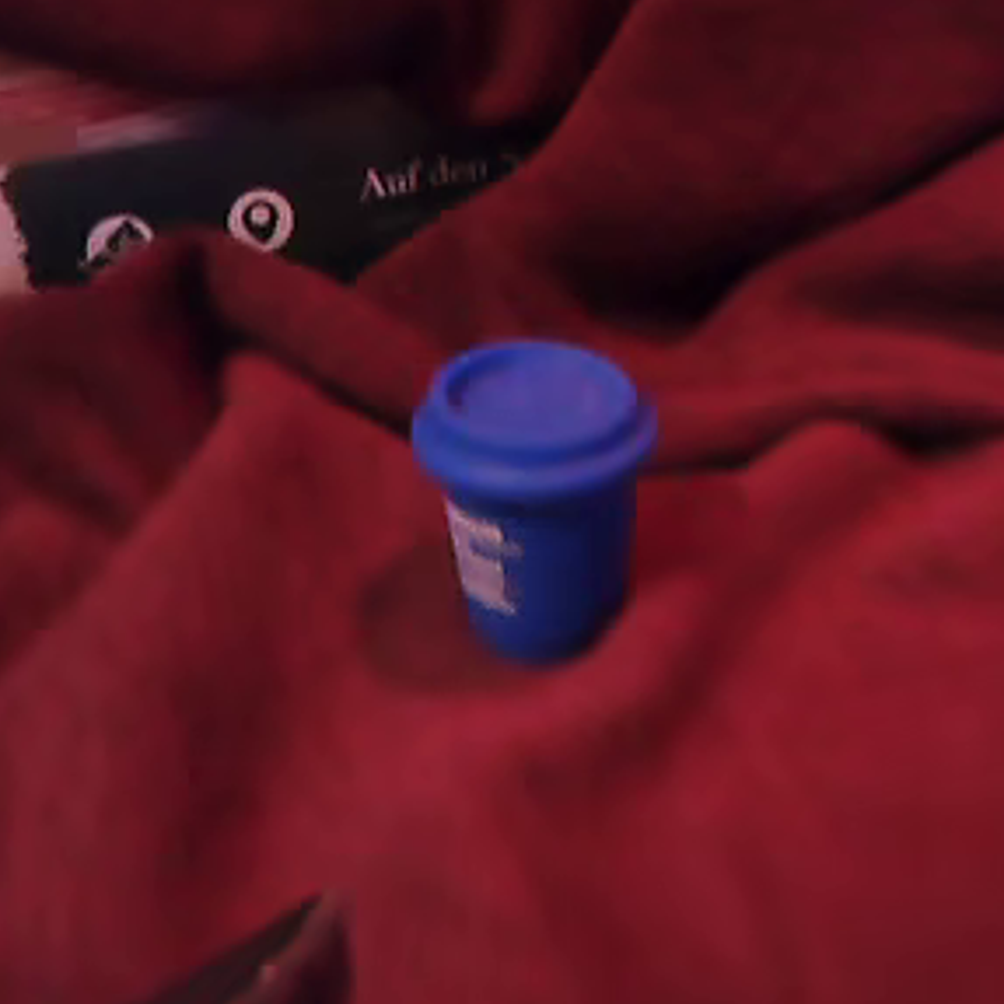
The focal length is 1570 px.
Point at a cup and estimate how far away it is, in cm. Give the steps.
Position in the image: (533, 435)
Opposite edges: (507, 345), (600, 631)
Apparent span = sqrt((600 - 507)**2 + (631 - 345)**2) = 301 px
True span ~ 4.6 cm
Depth = focal length * true span / apparent span = 1570 * 4.6 / 301 = 24.0 cm
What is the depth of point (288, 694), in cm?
23.4
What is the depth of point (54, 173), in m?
0.283
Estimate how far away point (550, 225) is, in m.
0.299
